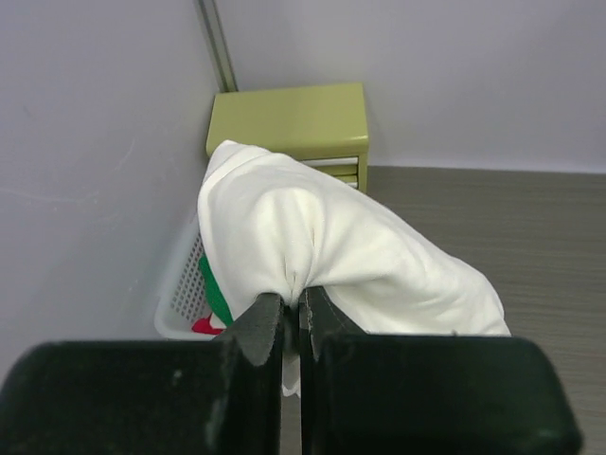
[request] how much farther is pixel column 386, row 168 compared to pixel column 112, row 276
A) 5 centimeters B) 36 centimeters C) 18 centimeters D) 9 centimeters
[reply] B
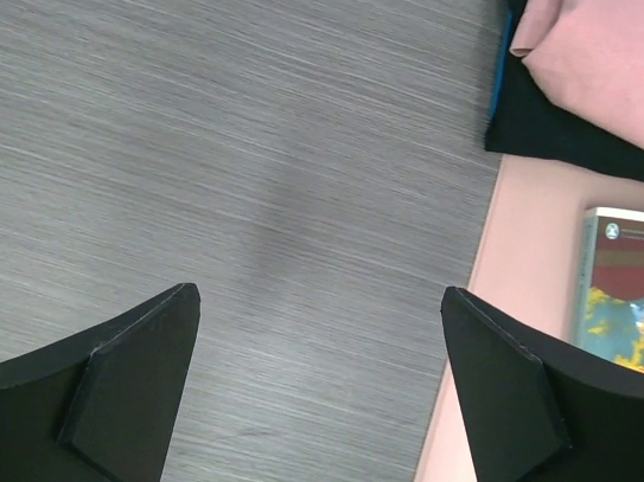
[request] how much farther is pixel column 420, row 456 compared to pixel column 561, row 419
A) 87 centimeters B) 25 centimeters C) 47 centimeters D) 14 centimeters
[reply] B
